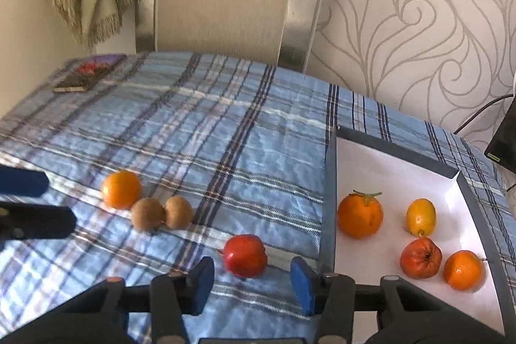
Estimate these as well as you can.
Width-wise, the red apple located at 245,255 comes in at 1 inch.
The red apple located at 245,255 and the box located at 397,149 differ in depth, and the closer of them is the red apple.
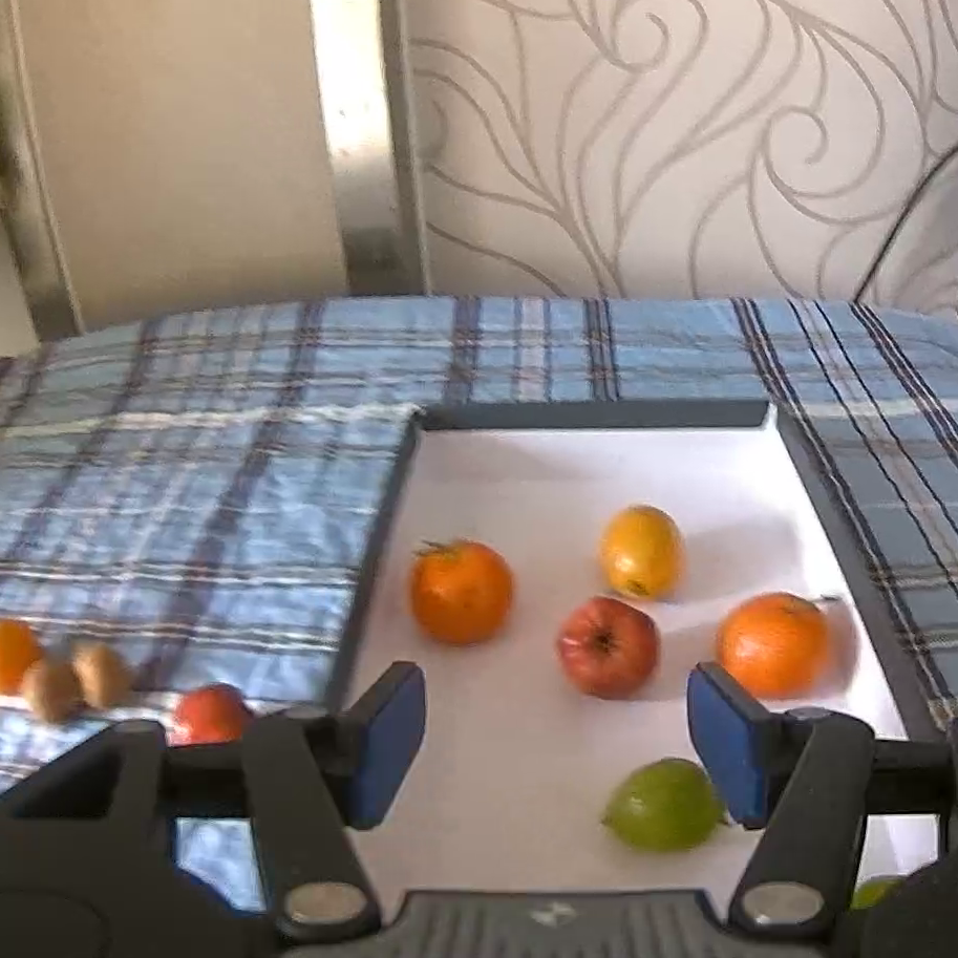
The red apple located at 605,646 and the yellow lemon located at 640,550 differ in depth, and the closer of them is the red apple.
